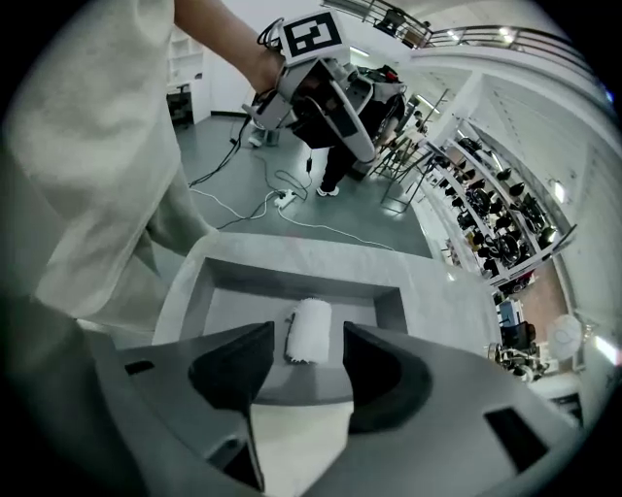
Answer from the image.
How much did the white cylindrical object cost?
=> Can't tell from a photo.
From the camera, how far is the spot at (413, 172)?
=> 197.2 centimeters
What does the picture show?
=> A fisheye view from a gripper over a grey surface with a recess holding a small white cylindrical object, with a person's arm, another device with a square black-and-white marker, and a workshop-like room behind.
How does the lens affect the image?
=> Fisheye distortion with dark corners.
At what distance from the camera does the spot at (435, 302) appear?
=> 26.9 centimeters
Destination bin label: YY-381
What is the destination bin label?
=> The destination bin label is YY-381.
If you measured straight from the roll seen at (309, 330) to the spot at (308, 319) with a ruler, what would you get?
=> 1.1 centimeters
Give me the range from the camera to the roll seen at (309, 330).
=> 13.5 centimeters
